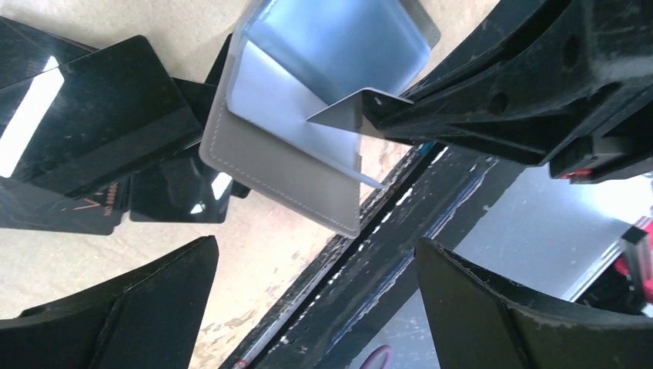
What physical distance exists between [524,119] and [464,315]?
8.8 centimetres

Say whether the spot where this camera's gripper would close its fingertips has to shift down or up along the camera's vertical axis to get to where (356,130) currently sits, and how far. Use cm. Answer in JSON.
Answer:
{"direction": "up", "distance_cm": 5.9}

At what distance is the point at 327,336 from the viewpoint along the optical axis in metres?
0.325

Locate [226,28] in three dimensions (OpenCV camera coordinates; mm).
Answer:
(-53, -80, 165)

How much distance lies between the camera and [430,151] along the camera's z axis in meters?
0.277

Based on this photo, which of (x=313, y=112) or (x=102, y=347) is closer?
(x=102, y=347)

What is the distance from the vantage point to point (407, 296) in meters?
0.350

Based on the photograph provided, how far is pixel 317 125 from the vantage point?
0.615 ft

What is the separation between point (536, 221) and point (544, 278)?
0.545 ft

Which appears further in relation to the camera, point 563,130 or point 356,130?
point 356,130

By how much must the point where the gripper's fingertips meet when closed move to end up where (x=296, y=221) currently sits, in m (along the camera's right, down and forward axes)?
(-0.018, 0.001, 0.097)

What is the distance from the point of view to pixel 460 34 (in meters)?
0.232

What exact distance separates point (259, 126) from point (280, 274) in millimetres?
147

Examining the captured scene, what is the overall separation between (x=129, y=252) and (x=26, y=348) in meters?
0.160

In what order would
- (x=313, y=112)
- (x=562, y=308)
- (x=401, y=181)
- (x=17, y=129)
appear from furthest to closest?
(x=401, y=181), (x=313, y=112), (x=17, y=129), (x=562, y=308)

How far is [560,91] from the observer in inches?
3.29

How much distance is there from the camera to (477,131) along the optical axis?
145mm

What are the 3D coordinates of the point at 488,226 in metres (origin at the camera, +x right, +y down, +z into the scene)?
(0.170, 0.042, 0.357)

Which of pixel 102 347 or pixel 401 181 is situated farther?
pixel 401 181

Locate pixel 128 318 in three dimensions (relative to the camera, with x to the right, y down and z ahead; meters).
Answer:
(-0.050, 0.032, 0.081)

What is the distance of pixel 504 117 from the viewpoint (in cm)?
10.9

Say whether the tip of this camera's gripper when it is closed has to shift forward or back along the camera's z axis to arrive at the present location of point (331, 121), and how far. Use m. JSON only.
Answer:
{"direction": "forward", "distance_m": 0.037}

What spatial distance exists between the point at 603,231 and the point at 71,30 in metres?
0.687

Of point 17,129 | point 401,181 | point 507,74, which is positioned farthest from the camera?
point 401,181

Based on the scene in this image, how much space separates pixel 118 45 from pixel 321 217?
0.387ft

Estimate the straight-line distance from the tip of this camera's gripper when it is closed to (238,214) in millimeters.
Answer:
89

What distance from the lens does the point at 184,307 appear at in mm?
111
